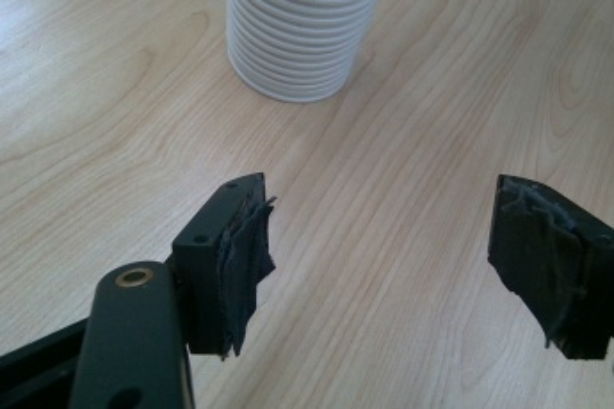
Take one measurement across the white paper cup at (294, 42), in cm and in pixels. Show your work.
Real size ≈ 6.7 cm
Endpoints: (228, 42), (358, 42)
Size in pixels = 358 - 228 = 130 px
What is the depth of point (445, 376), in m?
0.170
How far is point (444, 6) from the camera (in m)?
0.283
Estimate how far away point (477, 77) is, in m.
0.258
